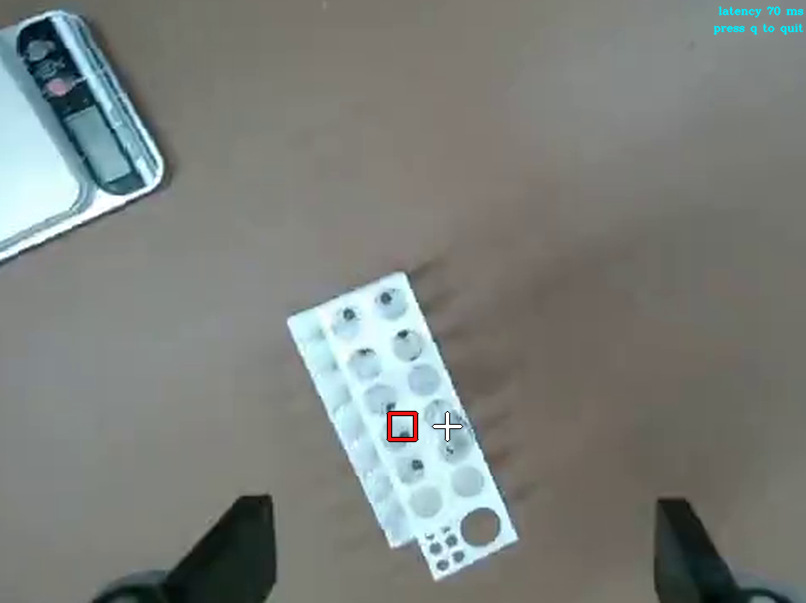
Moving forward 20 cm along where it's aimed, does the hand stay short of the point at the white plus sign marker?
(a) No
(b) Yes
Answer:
(b) Yes
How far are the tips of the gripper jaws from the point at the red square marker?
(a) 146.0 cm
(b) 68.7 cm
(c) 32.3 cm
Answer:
(c) 32.3 cm
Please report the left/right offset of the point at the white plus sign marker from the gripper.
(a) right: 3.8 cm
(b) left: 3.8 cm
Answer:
(b) left: 3.8 cm
